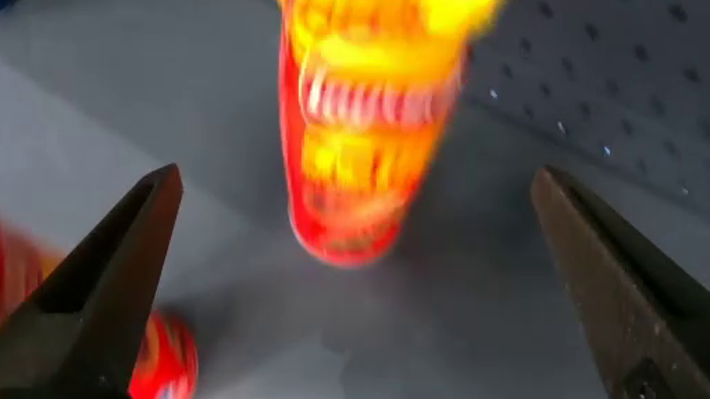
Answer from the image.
**I'd like the distance from the camera to point (366, 221).
A: 10.1 cm
B: 19.5 cm**
B

**Is point (491, 39) out past 20 cm from the camera?
A: No
B: Yes**
B

**Tell me how far into the scene point (702, 98) sits, measured from the camera.
A: 9.3 cm
B: 24.0 cm
C: 14.9 cm
D: 38.6 cm**
B

**Tell me the distance between the camera and point (197, 214).
A: 17.9 cm
B: 27.0 cm**
B

**Give me the range from the camera to point (498, 192).
A: 165.2 cm
B: 28.8 cm
C: 92.3 cm
D: 51.5 cm**
B

